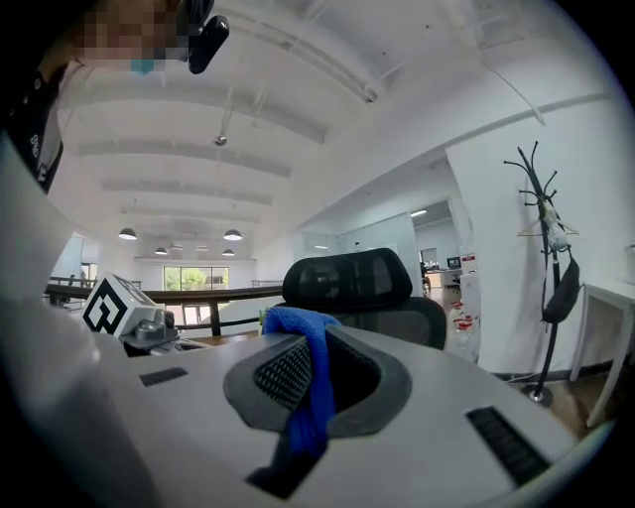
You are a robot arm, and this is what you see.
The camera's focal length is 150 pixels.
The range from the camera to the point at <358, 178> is 1.909 m.
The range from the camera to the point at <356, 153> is 1.928 m.
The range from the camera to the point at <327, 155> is 2.480 m.
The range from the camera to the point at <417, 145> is 1.229 m.
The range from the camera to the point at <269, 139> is 2.542 m.
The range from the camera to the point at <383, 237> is 3.790 m.
